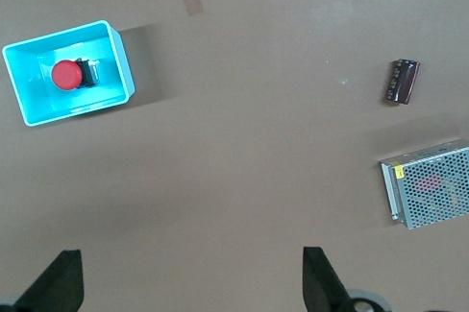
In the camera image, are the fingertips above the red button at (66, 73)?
no
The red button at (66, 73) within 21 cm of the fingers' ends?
no
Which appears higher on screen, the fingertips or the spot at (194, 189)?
the spot at (194, 189)
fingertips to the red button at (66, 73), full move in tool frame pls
left: 18.2 cm, then up: 9.0 cm, then forward: 31.5 cm
